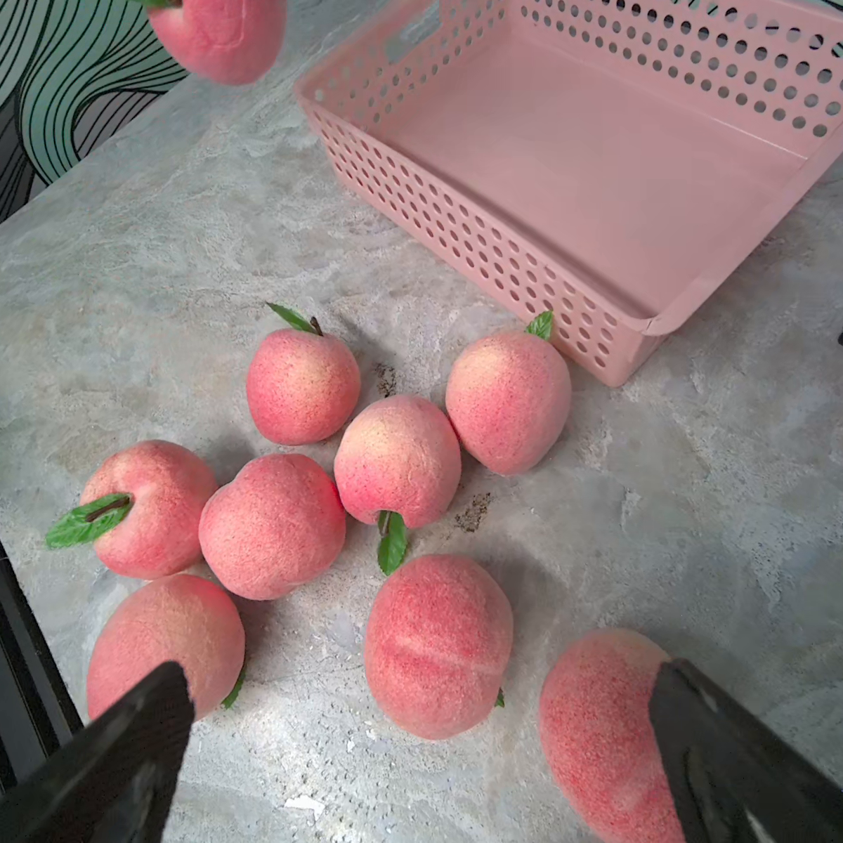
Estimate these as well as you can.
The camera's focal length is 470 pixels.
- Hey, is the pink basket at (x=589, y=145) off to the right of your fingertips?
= Yes.
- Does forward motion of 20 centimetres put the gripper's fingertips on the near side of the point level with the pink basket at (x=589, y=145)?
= Yes.
